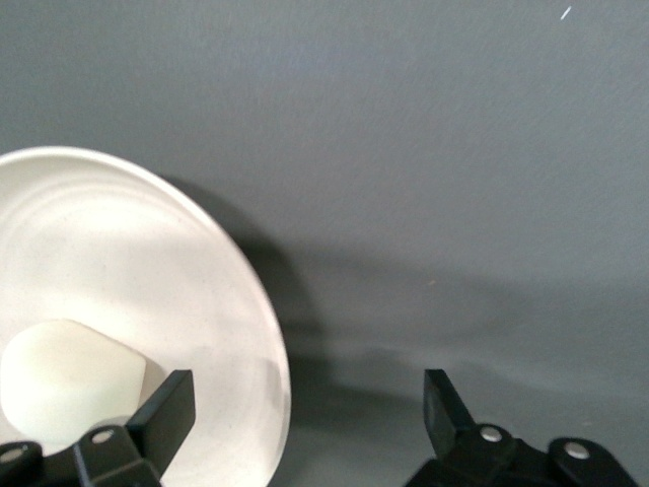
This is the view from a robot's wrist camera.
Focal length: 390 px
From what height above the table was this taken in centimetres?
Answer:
16.8 centimeters
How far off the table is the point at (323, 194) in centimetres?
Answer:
0.0 centimeters
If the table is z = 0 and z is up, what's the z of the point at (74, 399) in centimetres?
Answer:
2.1 centimeters
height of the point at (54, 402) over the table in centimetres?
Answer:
2.4 centimeters
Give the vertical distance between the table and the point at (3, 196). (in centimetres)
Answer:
2.0 centimeters
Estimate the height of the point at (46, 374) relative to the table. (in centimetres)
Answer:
2.1 centimeters
